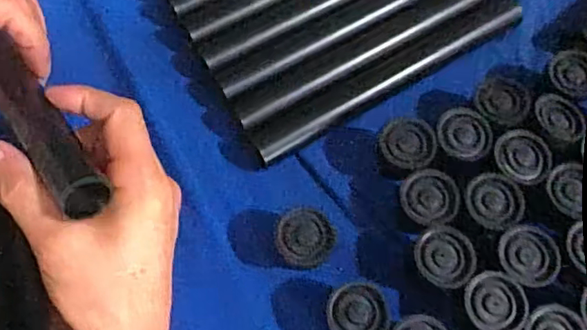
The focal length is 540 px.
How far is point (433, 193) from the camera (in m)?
0.321
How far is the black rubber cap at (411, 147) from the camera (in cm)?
34.6
